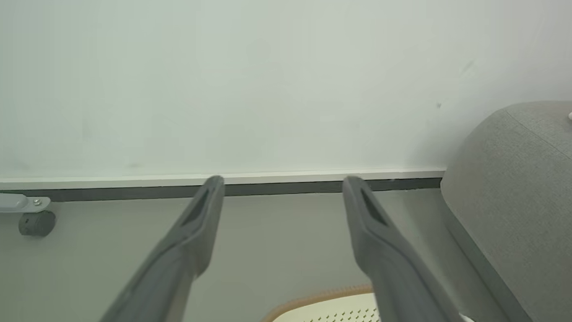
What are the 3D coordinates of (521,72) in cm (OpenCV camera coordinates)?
(52.0, -19.5, 65.6)

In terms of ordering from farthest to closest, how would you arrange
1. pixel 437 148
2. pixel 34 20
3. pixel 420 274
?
pixel 437 148
pixel 34 20
pixel 420 274

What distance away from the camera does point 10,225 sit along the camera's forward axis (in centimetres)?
61.1

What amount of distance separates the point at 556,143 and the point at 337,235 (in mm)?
423

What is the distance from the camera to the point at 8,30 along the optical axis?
478 mm

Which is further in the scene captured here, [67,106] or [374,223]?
[67,106]

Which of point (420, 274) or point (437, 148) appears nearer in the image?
point (420, 274)

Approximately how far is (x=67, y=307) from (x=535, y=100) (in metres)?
1.076

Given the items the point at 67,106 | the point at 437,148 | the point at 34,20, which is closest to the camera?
the point at 34,20

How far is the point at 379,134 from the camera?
2.298ft

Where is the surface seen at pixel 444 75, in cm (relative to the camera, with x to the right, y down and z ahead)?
(33.6, -18.1, 63.7)

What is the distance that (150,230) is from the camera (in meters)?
0.640

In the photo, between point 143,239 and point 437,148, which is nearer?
point 143,239

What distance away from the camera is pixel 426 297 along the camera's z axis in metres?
0.069

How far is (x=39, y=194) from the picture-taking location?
643mm

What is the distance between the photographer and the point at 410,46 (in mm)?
592

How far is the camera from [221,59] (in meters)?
0.556

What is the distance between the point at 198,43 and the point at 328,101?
27.7 cm

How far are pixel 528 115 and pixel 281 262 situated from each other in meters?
0.525

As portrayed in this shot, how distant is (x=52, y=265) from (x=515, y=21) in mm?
1027

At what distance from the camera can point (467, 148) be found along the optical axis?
585 millimetres

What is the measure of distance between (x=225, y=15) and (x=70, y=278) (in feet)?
1.831

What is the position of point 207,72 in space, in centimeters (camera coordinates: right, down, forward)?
(-14.6, -16.5, 56.7)
